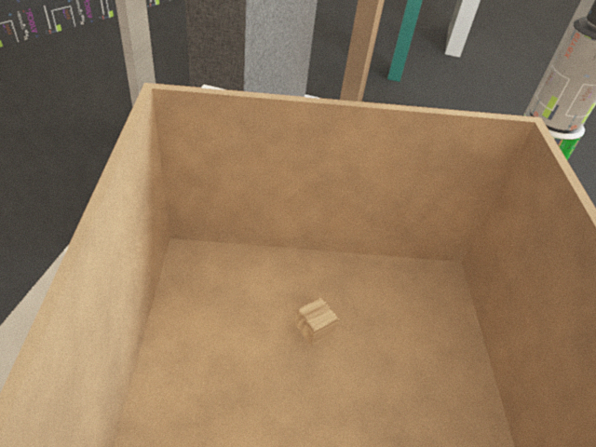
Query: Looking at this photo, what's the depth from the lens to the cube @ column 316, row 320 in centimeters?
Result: 52.3 centimetres.
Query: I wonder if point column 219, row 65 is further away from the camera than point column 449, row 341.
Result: Yep.
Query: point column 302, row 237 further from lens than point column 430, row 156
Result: Yep.
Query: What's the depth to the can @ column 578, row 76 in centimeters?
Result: 57.9 centimetres.
